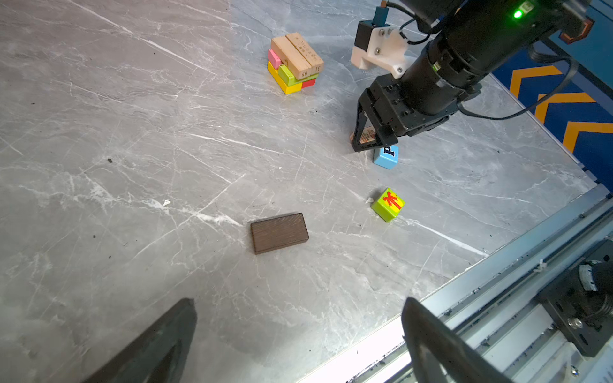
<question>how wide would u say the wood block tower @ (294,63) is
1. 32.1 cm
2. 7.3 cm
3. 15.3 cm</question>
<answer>2</answer>
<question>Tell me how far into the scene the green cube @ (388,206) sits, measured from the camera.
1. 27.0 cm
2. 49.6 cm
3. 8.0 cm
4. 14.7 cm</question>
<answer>1</answer>
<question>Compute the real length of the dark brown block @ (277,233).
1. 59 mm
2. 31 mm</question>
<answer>1</answer>
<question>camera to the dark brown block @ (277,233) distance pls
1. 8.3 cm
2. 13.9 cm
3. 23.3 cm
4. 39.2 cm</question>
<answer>3</answer>
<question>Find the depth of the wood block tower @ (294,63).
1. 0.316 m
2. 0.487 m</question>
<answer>1</answer>
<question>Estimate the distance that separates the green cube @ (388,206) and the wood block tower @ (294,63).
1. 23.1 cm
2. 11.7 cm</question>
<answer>1</answer>
